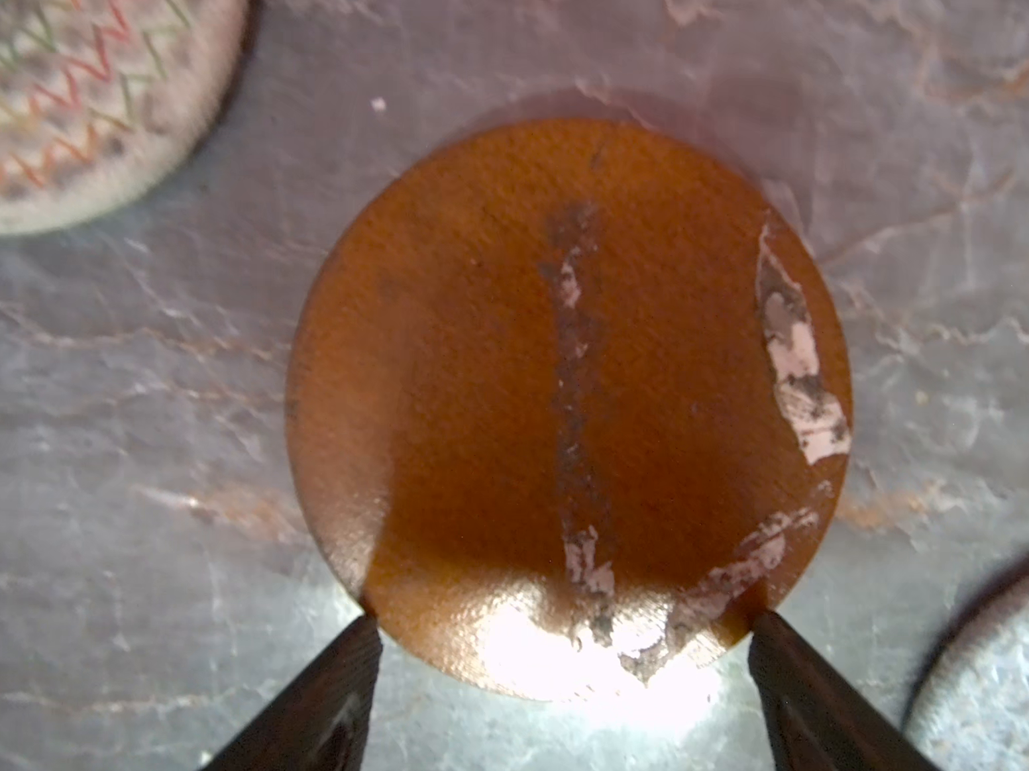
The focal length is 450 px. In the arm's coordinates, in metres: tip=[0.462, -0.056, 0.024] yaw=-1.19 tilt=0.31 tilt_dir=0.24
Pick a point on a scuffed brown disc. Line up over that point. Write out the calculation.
Scuffed brown disc: at (566, 401)
Spot straight below the gripper: (564, 636)
Gap right in the image ~ 0.000 m
Gap up in the image ~ 0.048 m
Image right, in the arm's axes = (cos(yaw), sin(yaw)) = (cos(-1.19), sin(-1.19)) = (0.372, -0.928)
Image up, in the arm's axes = (-sin(yaw), cos(yaw)) = (0.928, 0.372)
Move = gap right * image right + gap up * image up = 0.000 * (0.372, -0.928) + 0.048 * (0.928, 0.372) = (0.045, 0.018) m
Target = tip + move = (0.462, -0.056) + (0.045, 0.018) = (0.507, -0.038) m
Distance to move = sqrt(0.045**2 + 0.018**2) = 0.048 m
Lined up before the move (within 0.02 m)? 0.048 >= 0.02, so no
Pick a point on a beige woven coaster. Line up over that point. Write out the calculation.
Beige woven coaster: at (57, 107)
Spot straight below the gripper: (564, 636)
Gap right in the image ~ -0.090 m
Gap up in the image ~ 0.098 m
Image right, in the arm's axes = (cos(yaw), sin(yaw)) = (cos(-1.19), sin(-1.19)) = (0.372, -0.928)
Image up, in the arm's axes = (-sin(yaw), cos(yaw)) = (0.928, 0.372)
Move = gap right * image right + gap up * image up = -0.090 * (0.372, -0.928) + 0.098 * (0.928, 0.372) = (0.057, 0.120) m
Target = tip + move = (0.462, -0.056) + (0.057, 0.120) = (0.519, 0.064) m
Distance to move = sqrt(0.057**2 + 0.120**2) = 0.133 m
Lined up before the move (within 0.02 m)? 0.133 >= 0.02, so no
